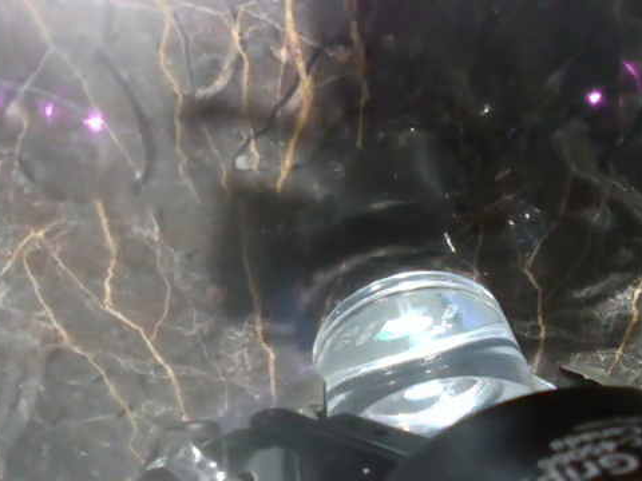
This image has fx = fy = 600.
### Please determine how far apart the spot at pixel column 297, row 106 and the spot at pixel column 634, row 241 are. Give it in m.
0.134

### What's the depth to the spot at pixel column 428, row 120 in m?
0.176

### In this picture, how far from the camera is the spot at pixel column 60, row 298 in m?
0.202

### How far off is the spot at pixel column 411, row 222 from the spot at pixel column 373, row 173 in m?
0.024

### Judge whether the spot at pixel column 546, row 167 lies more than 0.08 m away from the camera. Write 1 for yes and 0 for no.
1

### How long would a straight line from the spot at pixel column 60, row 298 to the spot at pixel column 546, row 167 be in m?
0.163

